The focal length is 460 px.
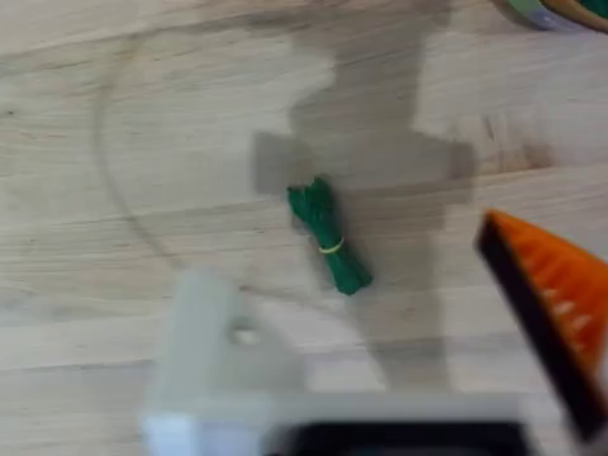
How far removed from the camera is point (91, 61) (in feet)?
1.177

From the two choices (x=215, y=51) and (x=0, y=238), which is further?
(x=0, y=238)

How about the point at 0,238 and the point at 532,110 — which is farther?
the point at 0,238

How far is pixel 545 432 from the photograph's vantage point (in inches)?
15.99

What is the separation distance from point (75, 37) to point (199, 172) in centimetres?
14.3

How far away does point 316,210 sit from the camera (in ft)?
1.177

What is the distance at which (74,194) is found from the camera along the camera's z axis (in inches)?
14.84

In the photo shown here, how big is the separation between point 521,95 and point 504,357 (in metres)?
0.211

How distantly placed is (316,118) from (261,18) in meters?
0.085

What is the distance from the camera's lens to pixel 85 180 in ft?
1.230

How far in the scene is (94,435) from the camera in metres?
0.419

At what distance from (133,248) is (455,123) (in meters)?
0.279

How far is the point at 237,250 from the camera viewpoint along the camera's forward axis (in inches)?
15.07

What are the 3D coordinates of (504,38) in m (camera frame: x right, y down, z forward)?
(0.146, -0.138, 0.347)

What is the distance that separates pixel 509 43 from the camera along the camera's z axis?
0.347m

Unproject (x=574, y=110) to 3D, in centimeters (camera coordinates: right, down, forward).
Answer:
(20.1, -8.7, 35.5)

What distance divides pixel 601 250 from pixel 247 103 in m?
0.300

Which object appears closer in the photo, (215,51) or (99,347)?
(215,51)

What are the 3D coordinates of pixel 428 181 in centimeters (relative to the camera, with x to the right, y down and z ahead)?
(9.8, -3.6, 36.9)

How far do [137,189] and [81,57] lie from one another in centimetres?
11.1

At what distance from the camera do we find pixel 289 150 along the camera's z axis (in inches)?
14.45
